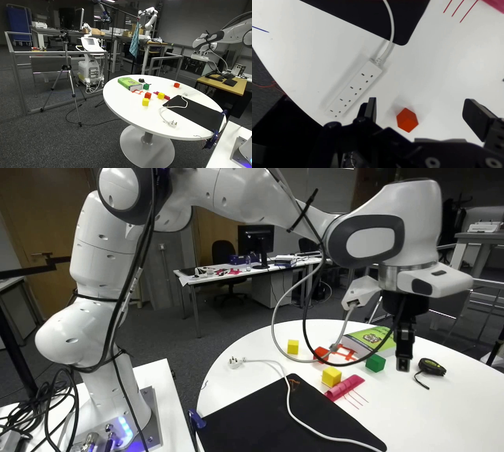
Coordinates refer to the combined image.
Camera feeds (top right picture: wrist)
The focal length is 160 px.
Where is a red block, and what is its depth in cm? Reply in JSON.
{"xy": [407, 120], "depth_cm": 50.1}
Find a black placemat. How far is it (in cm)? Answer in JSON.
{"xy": [362, 14], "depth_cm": 38.7}
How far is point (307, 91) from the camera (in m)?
0.485
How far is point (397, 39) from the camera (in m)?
0.421
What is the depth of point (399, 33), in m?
0.414
